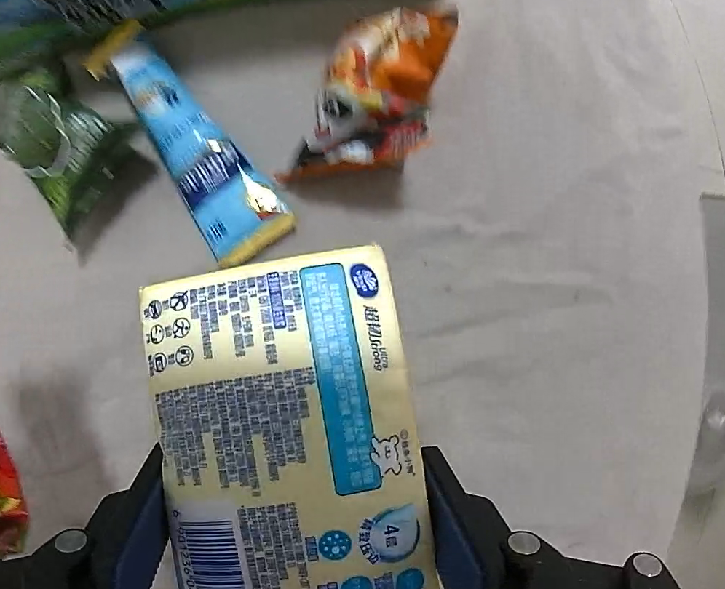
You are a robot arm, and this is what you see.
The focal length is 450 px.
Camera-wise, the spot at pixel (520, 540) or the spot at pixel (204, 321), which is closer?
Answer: the spot at pixel (520, 540)
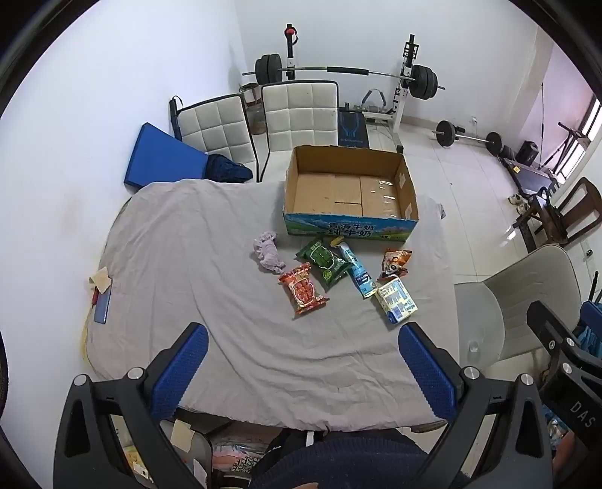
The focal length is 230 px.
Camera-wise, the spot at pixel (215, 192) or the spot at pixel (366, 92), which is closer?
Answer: the spot at pixel (215, 192)
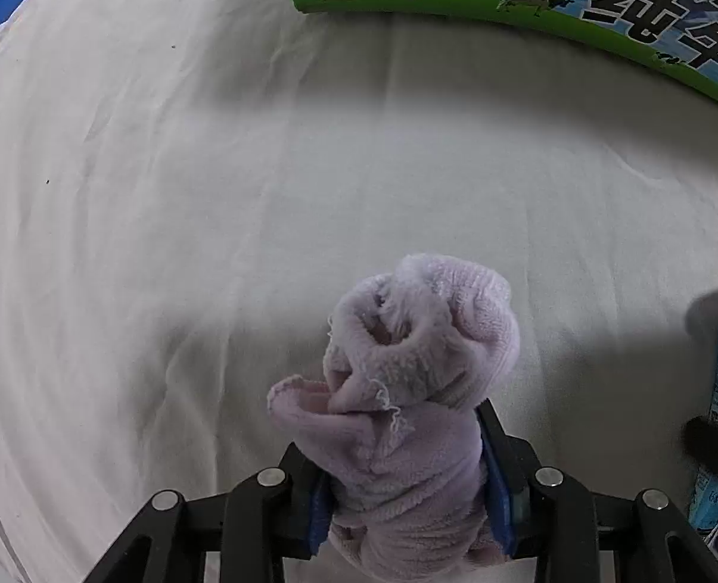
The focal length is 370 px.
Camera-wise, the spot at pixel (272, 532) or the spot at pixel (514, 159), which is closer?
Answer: the spot at pixel (272, 532)
